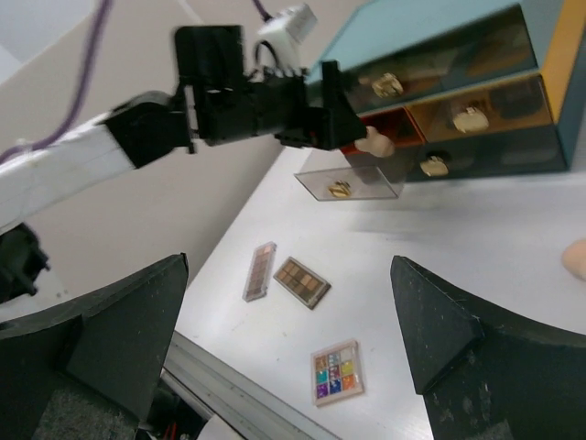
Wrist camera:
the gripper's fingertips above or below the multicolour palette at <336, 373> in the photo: above
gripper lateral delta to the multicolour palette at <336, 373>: 5 centimeters to the right
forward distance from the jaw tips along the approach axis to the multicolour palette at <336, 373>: 6 centimeters
